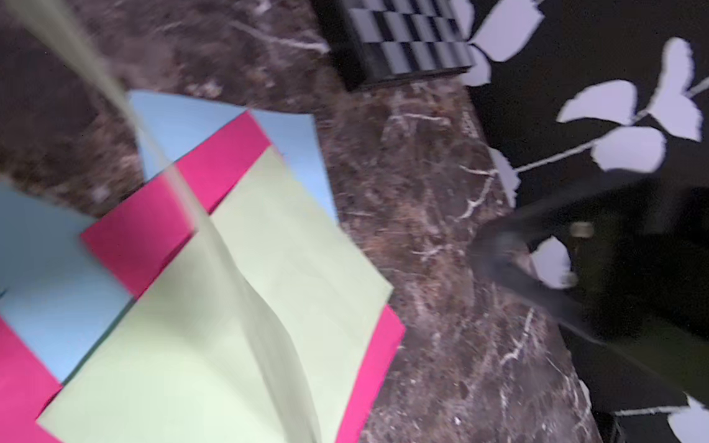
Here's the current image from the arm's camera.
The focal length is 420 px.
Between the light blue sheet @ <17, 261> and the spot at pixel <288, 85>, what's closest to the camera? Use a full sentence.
For the light blue sheet @ <17, 261> versus the spot at pixel <288, 85>, closer to the camera is the light blue sheet @ <17, 261>.
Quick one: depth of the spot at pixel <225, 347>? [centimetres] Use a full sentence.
The estimated depth of the spot at pixel <225, 347> from the camera is 22.9 cm.
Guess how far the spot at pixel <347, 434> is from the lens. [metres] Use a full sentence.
Along the camera's viewing axis, the spot at pixel <347, 434> is 0.279 m out.
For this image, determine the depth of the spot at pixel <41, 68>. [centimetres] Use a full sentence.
The distance from the camera to the spot at pixel <41, 68> is 20.1 cm.
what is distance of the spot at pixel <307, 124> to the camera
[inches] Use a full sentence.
The spot at pixel <307, 124> has a depth from the camera of 13.5 in.
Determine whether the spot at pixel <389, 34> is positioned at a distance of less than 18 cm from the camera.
No
